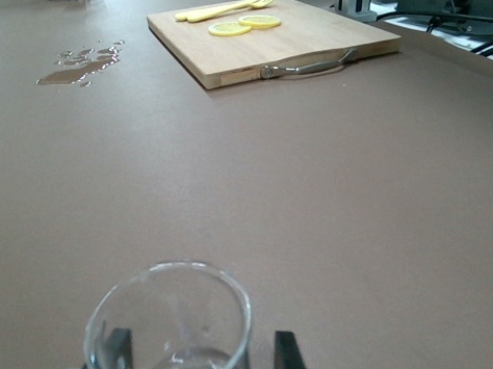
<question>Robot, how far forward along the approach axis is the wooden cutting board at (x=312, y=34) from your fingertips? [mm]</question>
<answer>352 millimetres</answer>
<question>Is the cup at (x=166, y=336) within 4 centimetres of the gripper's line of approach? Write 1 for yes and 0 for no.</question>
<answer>1</answer>
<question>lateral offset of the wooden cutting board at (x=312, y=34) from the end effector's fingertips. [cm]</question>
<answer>11.4 centimetres right</answer>
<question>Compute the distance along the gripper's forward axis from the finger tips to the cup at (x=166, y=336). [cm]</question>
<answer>0.5 centimetres</answer>
